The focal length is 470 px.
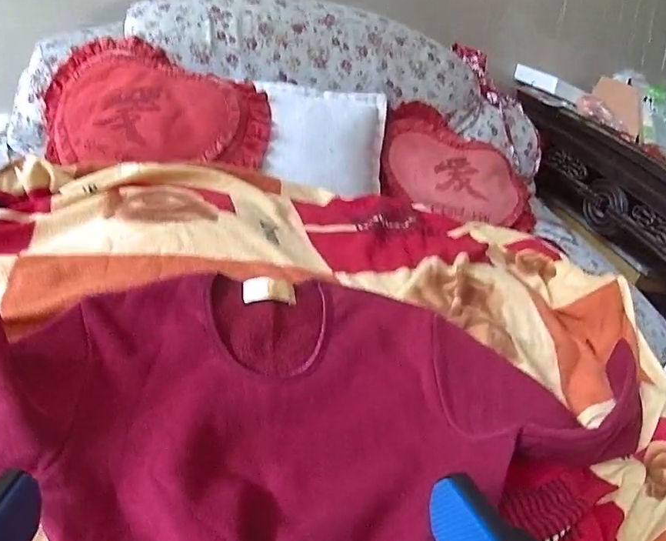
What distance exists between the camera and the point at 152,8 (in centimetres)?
88.5

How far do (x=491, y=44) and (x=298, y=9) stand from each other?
802 mm

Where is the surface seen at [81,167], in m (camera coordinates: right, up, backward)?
(-0.336, 0.153, -0.574)

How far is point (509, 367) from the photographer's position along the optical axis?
445 millimetres

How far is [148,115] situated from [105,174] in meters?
0.279

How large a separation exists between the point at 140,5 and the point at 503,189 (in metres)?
0.928

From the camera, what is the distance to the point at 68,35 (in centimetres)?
84.6

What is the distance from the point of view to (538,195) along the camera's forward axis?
1.481 m

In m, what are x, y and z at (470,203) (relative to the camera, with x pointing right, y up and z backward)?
(0.307, 0.152, -1.012)

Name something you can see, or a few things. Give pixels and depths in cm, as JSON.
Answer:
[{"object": "patterned blanket", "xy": [485, 291], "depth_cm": 54.2}, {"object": "white pillow", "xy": [324, 129], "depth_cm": 92.0}]

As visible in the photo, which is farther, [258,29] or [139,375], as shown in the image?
[258,29]

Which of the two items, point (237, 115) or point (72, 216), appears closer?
point (72, 216)

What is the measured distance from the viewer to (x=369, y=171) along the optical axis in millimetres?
993

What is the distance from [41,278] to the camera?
0.376 metres

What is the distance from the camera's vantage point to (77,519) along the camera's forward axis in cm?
22.4

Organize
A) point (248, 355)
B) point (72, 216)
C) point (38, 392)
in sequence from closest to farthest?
point (38, 392) → point (248, 355) → point (72, 216)

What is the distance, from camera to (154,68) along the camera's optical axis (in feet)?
2.698

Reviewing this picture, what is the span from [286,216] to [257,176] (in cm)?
11.9
